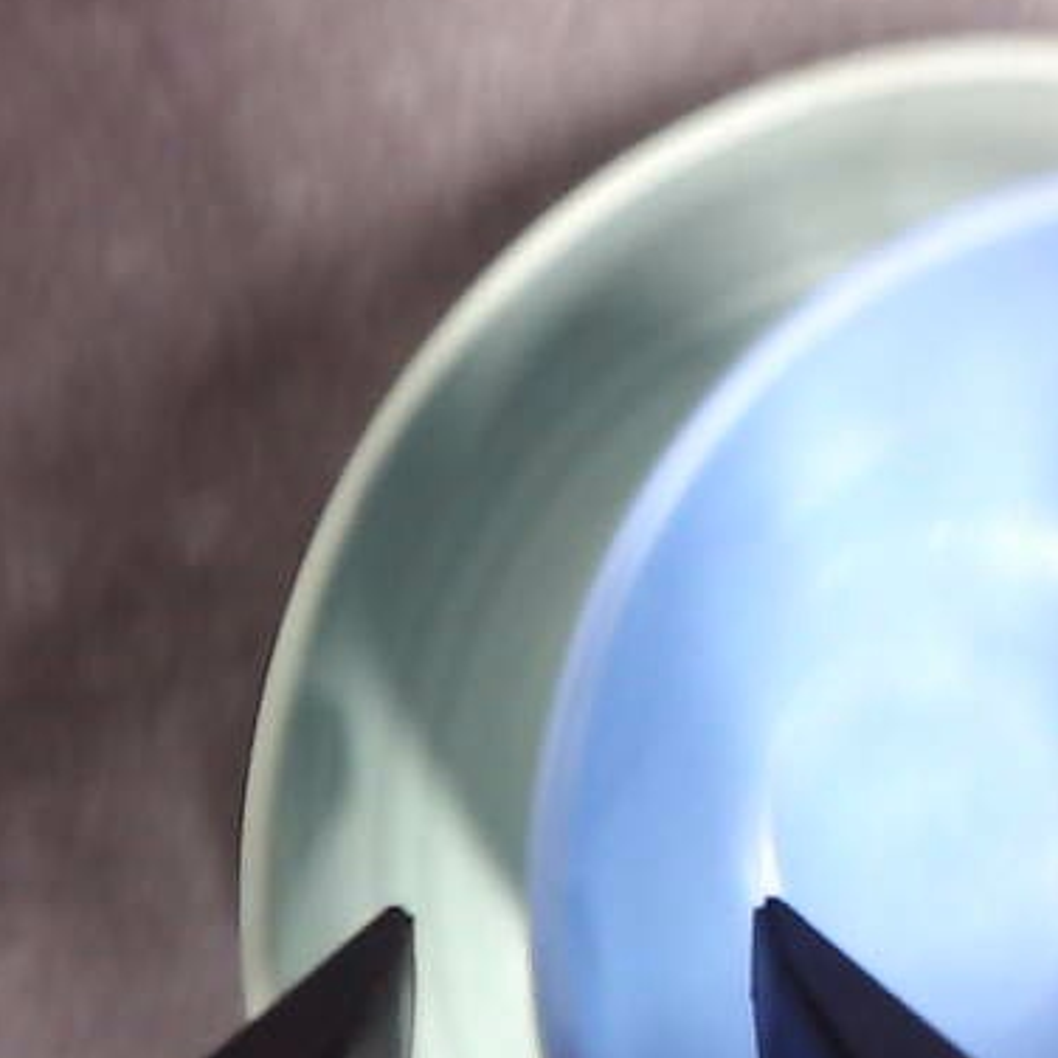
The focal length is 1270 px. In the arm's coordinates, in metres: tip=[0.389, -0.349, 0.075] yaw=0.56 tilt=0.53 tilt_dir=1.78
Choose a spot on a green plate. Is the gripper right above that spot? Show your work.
Green plate: pixel (431, 606)
Where the gripper would land: (594, 939)
Error right in the image ~ -0.014 m
Error up in the image ~ 0.037 m
Image right, in the arm's axes = (cos(yaw), sin(yaw)) = (cos(0.56), sin(0.56)) = (0.847, 0.531)
Image up, in the arm's axes = (-sin(yaw), cos(yaw)) = (-0.531, 0.847)
Move = error right * image right + error up * image up = -0.014 * (0.847, 0.531) + 0.037 * (-0.531, 0.847) = (-0.032, 0.024) m
Goal = tip + move = (0.389, -0.349) + (-0.032, 0.024) = (0.357, -0.325) m
Length of the move = sqrt((-0.032)**2 + 0.024**2) = 0.040 m
Lined up (within 0.02 m)? 0.040 >= 0.02, so no
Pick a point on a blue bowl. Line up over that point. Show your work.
Blue bowl: pixel (1020, 749)
Where the gripper would land: (594, 939)
Error right in the image ~ 0.066 m
Error up in the image ~ 0.021 m
Image right, in the arm's axes = (cos(yaw), sin(yaw)) = (cos(0.56), sin(0.56)) = (0.847, 0.531)
Image up, in the arm's axes = (-sin(yaw), cos(yaw)) = (-0.531, 0.847)
Move = error right * image right + error up * image up = 0.066 * (0.847, 0.531) + 0.021 * (-0.531, 0.847) = (0.045, 0.053) m
Goal = tip + move = (0.389, -0.349) + (0.045, 0.053) = (0.434, -0.296) m
Length of the move = sqrt(0.045**2 + 0.053**2) = 0.070 m
Lined up before moving (within 0.02 m)? 0.070 >= 0.02, so no
